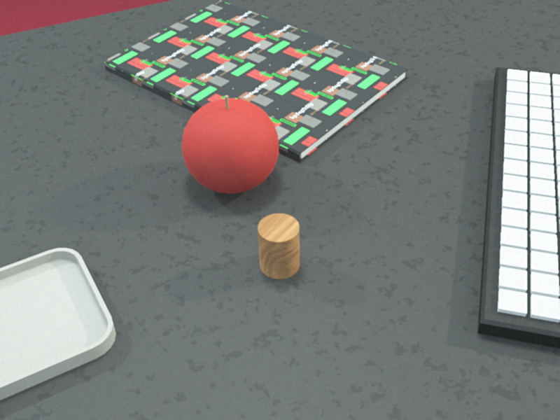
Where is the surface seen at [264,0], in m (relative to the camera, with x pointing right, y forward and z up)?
(-0.017, 0.772, 0.231)

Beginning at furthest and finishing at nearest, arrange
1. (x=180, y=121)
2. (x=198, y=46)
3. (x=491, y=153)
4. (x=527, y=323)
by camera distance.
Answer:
(x=198, y=46)
(x=180, y=121)
(x=491, y=153)
(x=527, y=323)

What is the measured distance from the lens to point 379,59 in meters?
0.653

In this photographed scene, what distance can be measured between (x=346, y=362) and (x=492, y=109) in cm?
29.3

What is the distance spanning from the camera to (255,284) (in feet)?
1.508

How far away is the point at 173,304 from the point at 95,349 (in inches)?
2.28

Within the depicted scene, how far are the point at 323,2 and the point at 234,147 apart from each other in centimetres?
34.5

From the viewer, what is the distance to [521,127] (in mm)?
555

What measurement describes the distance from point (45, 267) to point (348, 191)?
0.223 m

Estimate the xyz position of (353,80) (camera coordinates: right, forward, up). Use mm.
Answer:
(66, 625, 115)

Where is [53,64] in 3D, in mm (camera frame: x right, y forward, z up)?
(-219, 677, 140)

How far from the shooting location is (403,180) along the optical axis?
53.5 centimetres

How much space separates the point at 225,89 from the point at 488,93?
0.766 ft

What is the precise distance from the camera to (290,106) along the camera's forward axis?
0.597m

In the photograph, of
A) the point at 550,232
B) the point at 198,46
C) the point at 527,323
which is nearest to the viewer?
the point at 527,323

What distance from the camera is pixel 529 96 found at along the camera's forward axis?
59.3 cm

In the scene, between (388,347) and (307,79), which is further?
(307,79)

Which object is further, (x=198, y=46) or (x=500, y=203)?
(x=198, y=46)

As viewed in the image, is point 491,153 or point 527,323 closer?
point 527,323

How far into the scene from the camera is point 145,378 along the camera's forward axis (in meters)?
0.407

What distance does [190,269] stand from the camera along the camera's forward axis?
0.471 meters

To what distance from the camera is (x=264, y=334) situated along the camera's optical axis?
42.9 cm

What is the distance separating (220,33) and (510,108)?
0.292 metres
